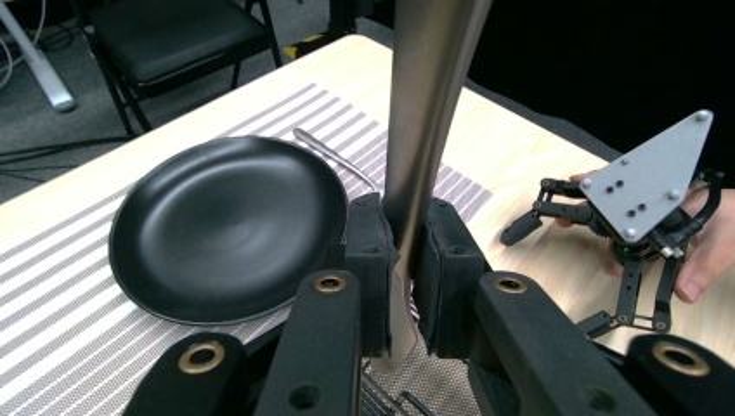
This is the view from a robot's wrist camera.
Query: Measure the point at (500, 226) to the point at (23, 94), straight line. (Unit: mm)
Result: They're about 1873mm apart.
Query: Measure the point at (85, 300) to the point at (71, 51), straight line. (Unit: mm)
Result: They're about 1882mm apart.
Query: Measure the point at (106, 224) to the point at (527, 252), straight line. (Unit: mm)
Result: They're about 407mm apart.
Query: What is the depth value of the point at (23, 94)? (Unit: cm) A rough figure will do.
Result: Roughly 145cm.
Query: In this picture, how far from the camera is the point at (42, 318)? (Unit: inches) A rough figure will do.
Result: Somewhere near 12in.
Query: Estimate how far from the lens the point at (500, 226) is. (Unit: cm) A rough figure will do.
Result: Maybe 38cm.
